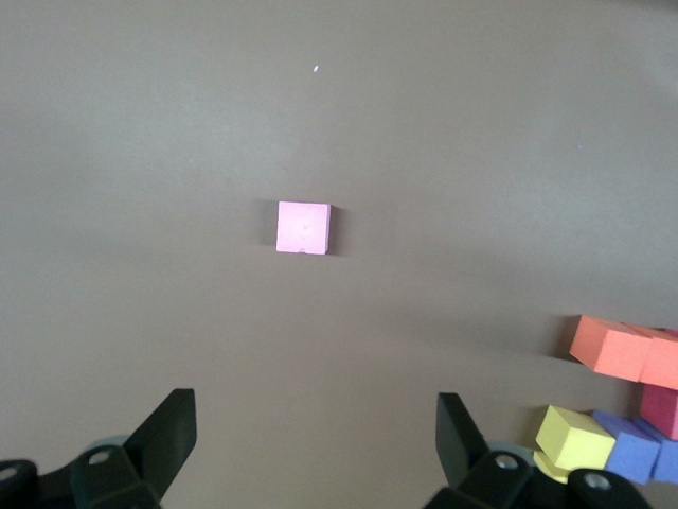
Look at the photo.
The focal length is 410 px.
Operator: What is the distance between the camera and point x=563, y=138?
Robot: 53.8 cm
Operator: depth of point x=495, y=277
Robot: 56.9 cm
Operator: distance from camera to point x=649, y=140?
Robot: 53.5 cm
Operator: Where along the depth axis is point x=606, y=414, counting from the camera?
Robot: 59.3 cm
